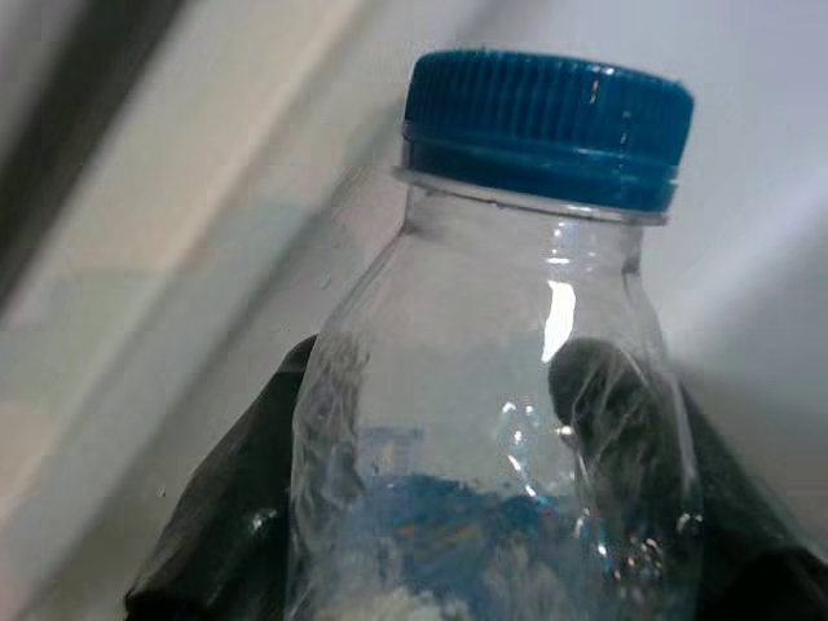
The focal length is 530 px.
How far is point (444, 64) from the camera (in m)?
0.06
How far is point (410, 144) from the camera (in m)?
0.07
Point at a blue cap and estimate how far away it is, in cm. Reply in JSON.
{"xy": [573, 130], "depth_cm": 5.8}
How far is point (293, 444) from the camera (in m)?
0.07
